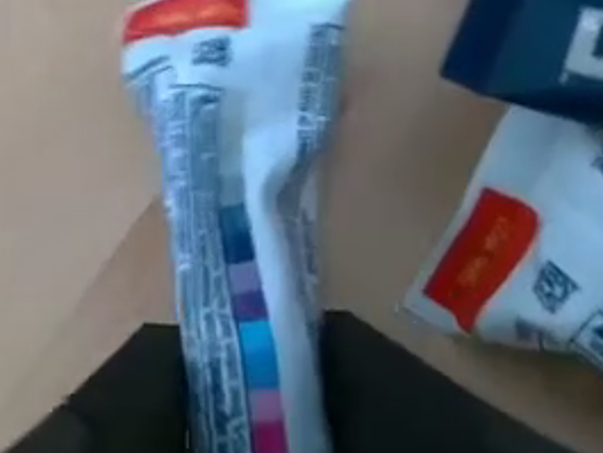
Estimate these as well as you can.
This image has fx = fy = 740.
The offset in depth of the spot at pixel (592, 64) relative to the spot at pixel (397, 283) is -0.023 meters.
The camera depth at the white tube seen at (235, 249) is 0.089 meters.
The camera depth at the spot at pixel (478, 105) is 0.106 meters.
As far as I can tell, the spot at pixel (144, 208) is 0.106 meters from the camera.
